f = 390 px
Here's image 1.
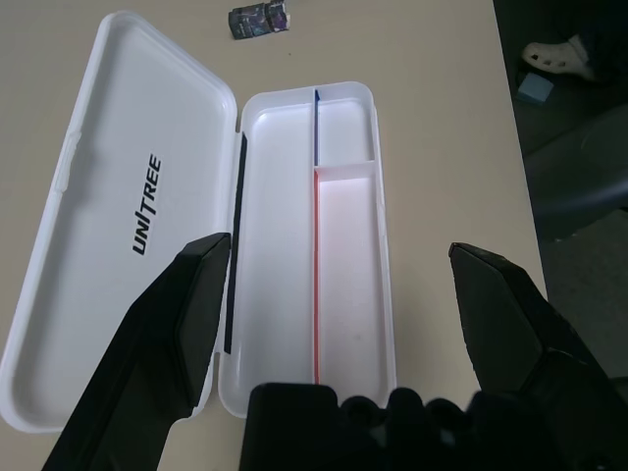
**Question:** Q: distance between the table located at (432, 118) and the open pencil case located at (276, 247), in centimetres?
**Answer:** 12.6 cm.

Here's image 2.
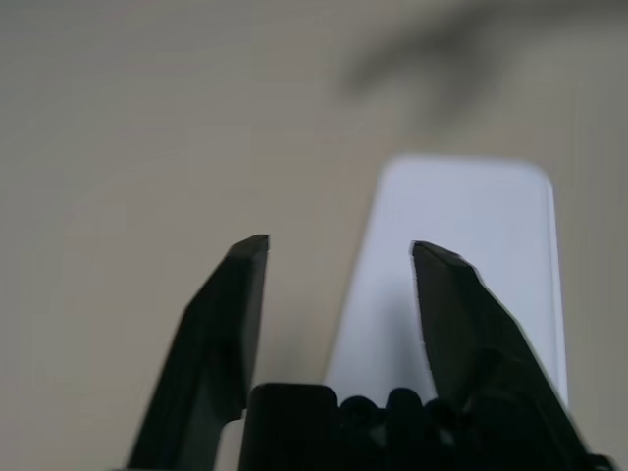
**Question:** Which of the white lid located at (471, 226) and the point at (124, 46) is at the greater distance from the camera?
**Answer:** The point at (124, 46).

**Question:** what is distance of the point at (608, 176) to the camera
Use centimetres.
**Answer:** 21.3 cm.

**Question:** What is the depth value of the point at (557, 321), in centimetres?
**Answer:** 17.2 cm.

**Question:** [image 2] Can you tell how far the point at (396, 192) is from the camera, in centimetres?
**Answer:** 23.2 cm.

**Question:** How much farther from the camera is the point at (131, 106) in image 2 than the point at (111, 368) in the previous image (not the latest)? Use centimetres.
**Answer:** 29.2 cm.

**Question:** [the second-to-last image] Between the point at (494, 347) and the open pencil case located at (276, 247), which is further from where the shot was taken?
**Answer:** The open pencil case located at (276, 247).

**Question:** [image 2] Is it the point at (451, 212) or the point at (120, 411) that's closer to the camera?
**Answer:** The point at (120, 411).

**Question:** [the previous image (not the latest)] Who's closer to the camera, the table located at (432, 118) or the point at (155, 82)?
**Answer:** The point at (155, 82).

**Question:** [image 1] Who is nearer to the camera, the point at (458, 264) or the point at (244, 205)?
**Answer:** The point at (458, 264).

